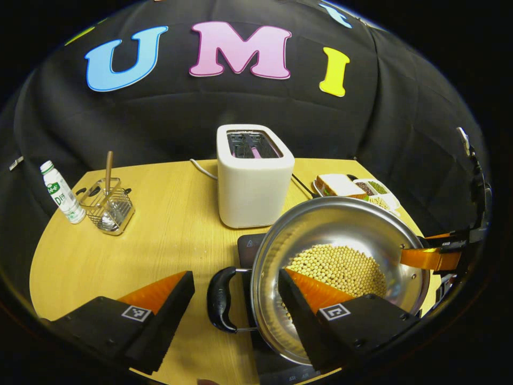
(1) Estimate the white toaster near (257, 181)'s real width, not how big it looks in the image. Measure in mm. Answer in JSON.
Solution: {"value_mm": 115}
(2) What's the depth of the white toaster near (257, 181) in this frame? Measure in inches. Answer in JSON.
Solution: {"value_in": 10.2}
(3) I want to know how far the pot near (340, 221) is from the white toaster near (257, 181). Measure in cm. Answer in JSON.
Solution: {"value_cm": 14.9}
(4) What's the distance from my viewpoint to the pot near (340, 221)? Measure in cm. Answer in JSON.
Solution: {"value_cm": 23.2}
